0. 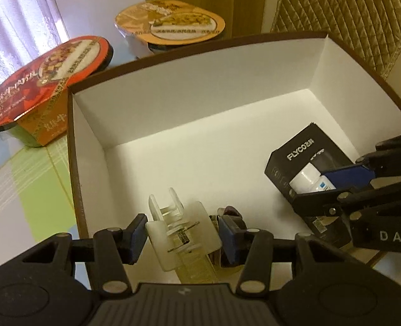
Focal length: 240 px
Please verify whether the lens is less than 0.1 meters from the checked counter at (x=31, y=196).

No.

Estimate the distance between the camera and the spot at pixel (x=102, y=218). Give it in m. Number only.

0.172

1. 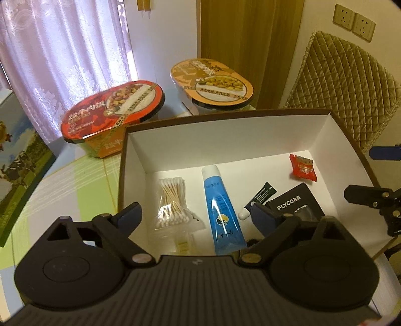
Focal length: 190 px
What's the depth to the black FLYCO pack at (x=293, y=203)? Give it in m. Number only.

0.234

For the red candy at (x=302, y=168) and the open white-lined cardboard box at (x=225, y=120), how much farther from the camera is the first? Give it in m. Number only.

0.037

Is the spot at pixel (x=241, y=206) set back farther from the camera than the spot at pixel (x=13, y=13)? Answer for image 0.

No.

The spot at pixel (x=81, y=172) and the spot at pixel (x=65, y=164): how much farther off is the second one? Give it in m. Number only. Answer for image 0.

0.117

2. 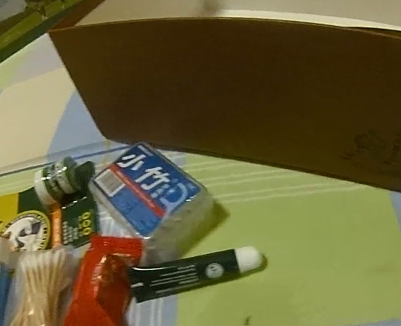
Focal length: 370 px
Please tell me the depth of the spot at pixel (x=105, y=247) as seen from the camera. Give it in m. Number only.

0.217

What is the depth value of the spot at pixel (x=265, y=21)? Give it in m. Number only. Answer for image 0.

0.732

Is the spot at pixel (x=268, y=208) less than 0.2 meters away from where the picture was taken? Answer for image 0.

No.

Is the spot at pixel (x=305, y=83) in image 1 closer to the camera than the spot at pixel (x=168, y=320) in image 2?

No.

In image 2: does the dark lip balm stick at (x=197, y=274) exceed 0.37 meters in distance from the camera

No.

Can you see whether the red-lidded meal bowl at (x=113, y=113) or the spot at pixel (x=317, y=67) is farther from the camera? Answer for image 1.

spot at pixel (x=317, y=67)

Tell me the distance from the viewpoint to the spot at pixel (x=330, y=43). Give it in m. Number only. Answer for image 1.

0.431

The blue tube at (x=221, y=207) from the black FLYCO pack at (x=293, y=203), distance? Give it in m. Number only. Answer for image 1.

0.105

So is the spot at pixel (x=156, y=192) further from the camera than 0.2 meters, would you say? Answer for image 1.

Yes.

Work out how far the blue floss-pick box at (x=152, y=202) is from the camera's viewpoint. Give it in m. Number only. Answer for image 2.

0.228

